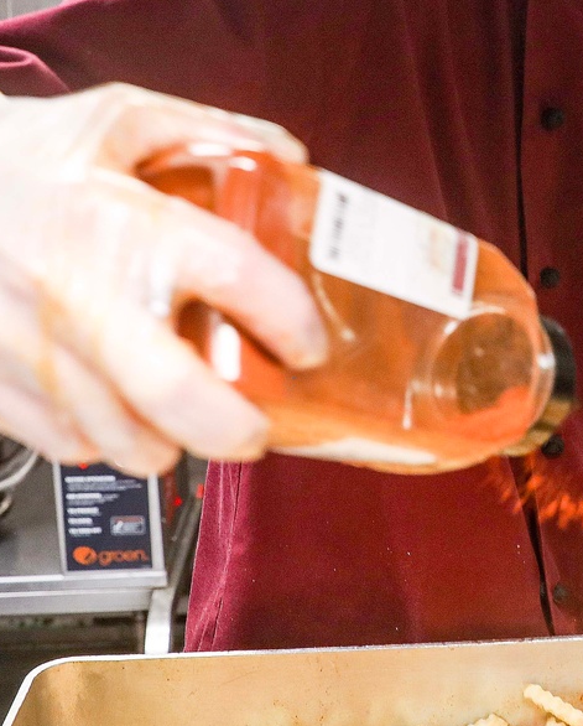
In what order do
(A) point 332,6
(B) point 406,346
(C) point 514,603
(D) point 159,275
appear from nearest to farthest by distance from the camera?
1. (D) point 159,275
2. (B) point 406,346
3. (A) point 332,6
4. (C) point 514,603

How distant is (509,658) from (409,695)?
119 millimetres

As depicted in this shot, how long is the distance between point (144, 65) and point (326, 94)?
29cm

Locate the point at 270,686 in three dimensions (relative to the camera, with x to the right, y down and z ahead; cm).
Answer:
(-2, 35, 133)

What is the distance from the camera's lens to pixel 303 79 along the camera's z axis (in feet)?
4.07

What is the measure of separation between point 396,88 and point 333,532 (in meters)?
0.53

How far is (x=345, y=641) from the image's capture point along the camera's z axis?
1.45 meters

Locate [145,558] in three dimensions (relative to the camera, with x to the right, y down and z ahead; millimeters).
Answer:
(-351, 467, 2928)

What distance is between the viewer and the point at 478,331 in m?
0.69

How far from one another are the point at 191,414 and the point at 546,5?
0.97 meters

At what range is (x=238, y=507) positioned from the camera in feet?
4.70

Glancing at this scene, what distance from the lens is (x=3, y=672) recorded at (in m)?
3.70

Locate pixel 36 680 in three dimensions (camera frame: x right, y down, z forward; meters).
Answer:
(-0.27, 0.33, 1.30)

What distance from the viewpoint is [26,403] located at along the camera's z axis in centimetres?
62

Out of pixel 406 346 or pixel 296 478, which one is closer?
pixel 406 346

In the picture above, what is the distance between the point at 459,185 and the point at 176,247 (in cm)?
84

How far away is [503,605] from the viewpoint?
1.43 m

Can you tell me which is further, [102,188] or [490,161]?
[490,161]

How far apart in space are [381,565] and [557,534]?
0.74 ft

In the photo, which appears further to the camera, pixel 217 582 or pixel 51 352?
pixel 217 582

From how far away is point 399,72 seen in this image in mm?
1272

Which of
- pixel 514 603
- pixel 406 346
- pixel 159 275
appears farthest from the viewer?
pixel 514 603

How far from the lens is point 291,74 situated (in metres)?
1.23
